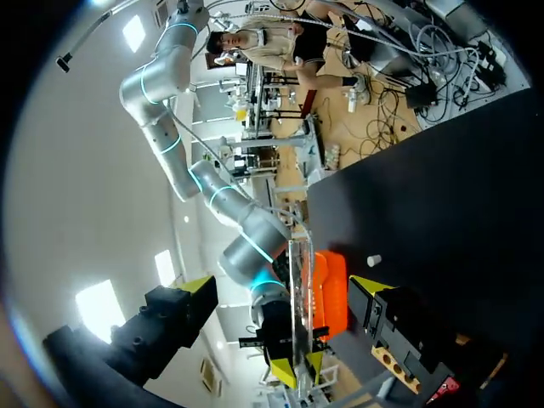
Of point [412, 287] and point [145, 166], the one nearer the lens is point [412, 287].
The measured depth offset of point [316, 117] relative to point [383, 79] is 1.4 m.
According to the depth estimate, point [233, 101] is 4.4 m from the camera.
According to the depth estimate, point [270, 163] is 4.9 m from the camera.
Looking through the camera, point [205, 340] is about 3.3 m away.
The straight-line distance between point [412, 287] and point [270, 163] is 4.9 m.
